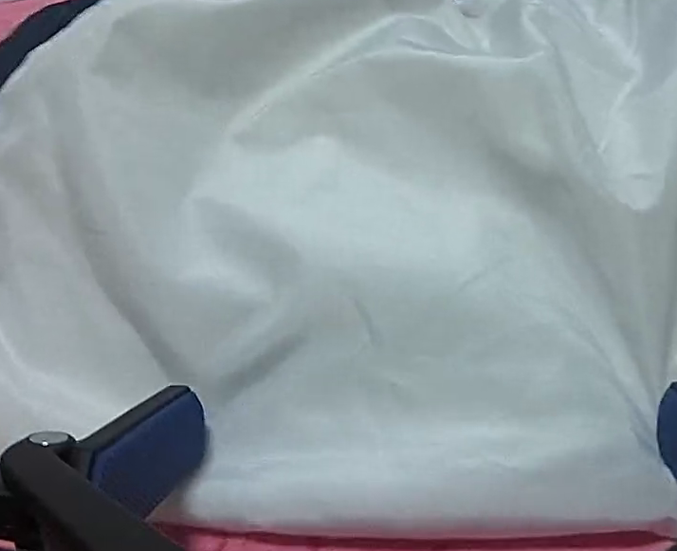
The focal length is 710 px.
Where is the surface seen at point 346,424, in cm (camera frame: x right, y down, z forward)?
(0.1, 3.1, 14.7)

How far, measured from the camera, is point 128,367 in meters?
0.16

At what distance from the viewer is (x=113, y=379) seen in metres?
0.16

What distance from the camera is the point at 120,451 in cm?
11.1

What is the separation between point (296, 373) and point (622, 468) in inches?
2.82

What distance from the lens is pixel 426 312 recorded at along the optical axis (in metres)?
0.16

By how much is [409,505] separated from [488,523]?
1.6 cm

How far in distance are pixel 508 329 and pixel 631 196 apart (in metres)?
0.05

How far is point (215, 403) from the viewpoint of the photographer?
154 millimetres

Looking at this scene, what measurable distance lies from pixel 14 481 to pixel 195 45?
5.95 inches

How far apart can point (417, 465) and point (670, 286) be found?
7.5 centimetres

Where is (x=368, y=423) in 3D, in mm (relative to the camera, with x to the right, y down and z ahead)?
(6, 31, 146)

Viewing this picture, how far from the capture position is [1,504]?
0.09 m

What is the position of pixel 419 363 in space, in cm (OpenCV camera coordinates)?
(1.7, 1.9, 15.1)

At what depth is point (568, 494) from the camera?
129 mm

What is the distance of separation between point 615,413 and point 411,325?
4.8cm

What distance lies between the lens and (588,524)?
12.7 centimetres

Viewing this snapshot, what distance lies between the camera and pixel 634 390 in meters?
0.14
